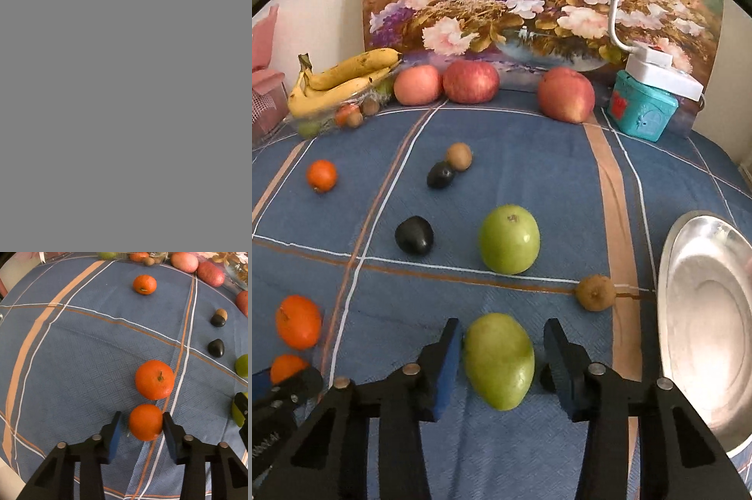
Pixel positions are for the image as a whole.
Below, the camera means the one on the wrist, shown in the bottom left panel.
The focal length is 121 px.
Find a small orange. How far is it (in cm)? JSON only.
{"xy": [145, 422], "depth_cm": 10.2}
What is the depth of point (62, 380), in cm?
12.0
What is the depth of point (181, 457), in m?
0.061
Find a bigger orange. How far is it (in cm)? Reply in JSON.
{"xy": [154, 379], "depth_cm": 10.7}
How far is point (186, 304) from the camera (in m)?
0.168
